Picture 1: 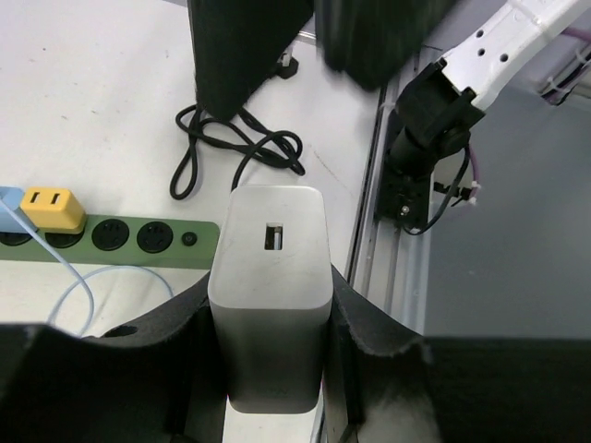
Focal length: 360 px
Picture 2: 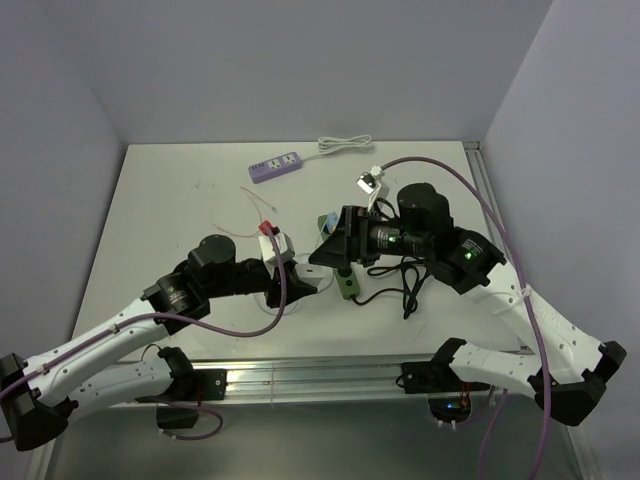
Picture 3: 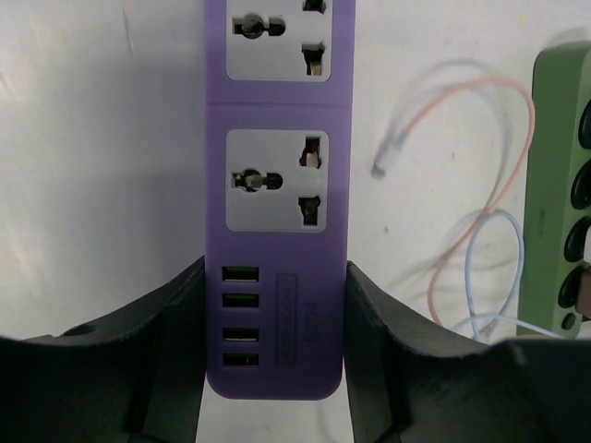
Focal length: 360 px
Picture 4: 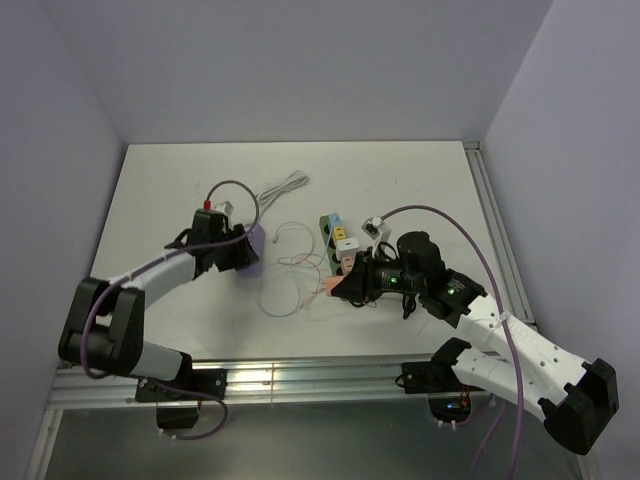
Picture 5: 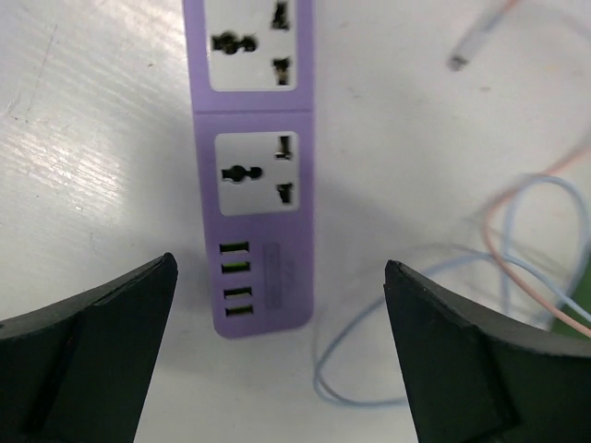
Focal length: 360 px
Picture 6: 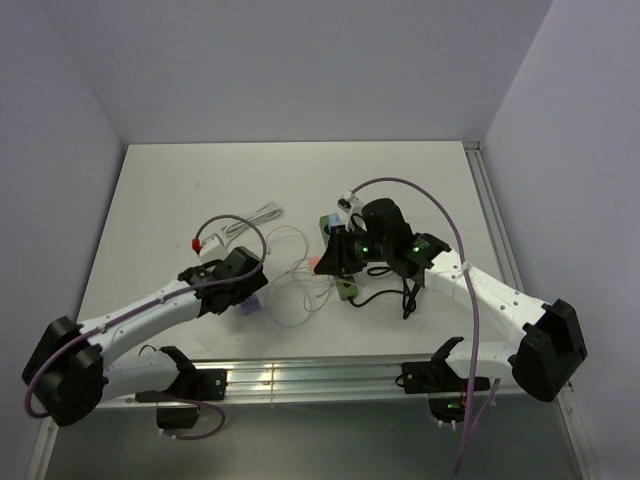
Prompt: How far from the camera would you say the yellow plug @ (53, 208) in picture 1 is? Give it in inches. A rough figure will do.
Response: Around 13 inches.

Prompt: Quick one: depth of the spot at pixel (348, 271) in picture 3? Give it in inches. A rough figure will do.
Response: Around 5 inches.

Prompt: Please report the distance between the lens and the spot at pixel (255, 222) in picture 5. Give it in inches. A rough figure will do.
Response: Around 6 inches.

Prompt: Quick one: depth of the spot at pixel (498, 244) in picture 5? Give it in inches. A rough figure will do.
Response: Around 9 inches.

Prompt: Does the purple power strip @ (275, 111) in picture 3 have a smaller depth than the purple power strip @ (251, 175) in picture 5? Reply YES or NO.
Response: YES.

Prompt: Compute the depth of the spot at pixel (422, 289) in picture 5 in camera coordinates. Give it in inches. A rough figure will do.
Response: Around 4 inches.

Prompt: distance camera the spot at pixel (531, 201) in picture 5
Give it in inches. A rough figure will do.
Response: Around 9 inches.

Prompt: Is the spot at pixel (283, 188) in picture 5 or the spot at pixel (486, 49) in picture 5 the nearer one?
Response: The spot at pixel (283, 188) in picture 5.

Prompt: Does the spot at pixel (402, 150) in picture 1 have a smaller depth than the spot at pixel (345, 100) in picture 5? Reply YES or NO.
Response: NO.

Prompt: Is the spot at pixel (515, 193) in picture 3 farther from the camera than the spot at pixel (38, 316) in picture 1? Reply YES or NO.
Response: NO.

